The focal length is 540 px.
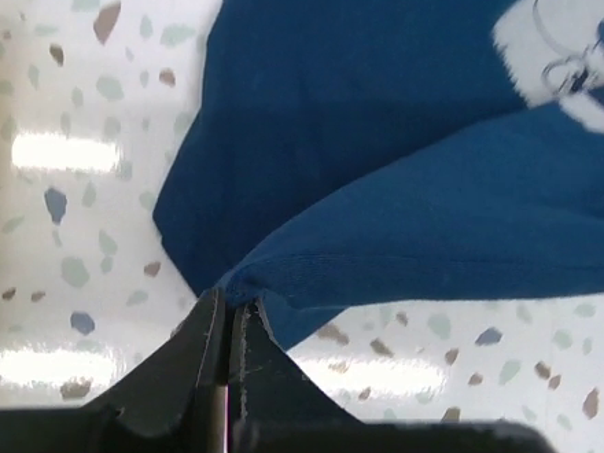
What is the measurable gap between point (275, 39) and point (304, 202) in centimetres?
10.6

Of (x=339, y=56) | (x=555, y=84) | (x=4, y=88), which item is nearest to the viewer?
(x=4, y=88)

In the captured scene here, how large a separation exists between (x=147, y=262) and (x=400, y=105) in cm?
19.3

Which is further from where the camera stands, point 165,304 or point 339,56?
point 339,56

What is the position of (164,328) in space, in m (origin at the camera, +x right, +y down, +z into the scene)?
(-0.086, 0.063, 0.327)

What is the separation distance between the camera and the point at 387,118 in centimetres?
35.5

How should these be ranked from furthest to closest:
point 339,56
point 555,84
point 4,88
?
point 555,84 > point 339,56 > point 4,88

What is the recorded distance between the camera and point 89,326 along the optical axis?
1.039 feet

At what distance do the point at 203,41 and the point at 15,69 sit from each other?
0.115 meters

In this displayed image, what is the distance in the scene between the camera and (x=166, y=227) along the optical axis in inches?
12.79

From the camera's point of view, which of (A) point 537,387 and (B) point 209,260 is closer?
(B) point 209,260

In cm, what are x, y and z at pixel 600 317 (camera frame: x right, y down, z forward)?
(21.2, 6.5, 39.6)

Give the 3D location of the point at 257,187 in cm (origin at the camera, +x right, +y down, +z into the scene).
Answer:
(-2.9, -2.5, 33.6)

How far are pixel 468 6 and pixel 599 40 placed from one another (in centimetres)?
10.3

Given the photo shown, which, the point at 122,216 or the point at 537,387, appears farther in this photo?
the point at 537,387

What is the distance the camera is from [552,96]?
1.262 ft

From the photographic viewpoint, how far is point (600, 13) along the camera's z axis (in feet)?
1.292

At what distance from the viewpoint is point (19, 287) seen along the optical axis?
307 millimetres

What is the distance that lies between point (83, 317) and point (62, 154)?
0.327 feet

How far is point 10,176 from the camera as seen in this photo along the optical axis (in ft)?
1.000

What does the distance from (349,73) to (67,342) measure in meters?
0.245

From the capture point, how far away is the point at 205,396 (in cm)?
7.8

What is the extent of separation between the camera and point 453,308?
370mm
